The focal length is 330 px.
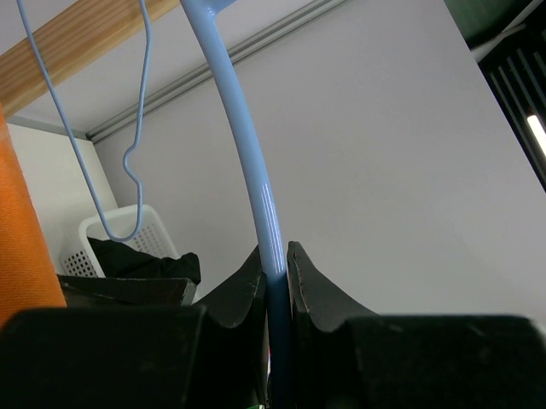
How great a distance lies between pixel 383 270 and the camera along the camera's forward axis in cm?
77.4

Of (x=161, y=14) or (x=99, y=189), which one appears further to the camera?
(x=99, y=189)

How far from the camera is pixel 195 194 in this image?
2.877ft

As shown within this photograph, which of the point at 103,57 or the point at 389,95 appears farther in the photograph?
the point at 389,95

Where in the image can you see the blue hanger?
[248,145]

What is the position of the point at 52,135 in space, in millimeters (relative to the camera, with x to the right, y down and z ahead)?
(-521, -162, 764)

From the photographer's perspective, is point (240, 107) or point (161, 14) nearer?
point (240, 107)

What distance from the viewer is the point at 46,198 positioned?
0.672m

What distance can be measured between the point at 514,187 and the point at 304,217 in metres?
0.460

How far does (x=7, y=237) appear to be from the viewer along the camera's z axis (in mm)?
134

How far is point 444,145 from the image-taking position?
29.12 inches

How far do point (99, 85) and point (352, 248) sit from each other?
687mm

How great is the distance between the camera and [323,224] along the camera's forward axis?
2.633ft

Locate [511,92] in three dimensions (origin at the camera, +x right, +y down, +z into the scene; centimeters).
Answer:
(204.1, -98.3, 287.2)

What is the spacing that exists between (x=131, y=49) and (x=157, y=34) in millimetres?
63

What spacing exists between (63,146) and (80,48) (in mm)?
594

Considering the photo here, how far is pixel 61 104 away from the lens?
0.744 m

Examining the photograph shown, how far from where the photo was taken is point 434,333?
32 millimetres
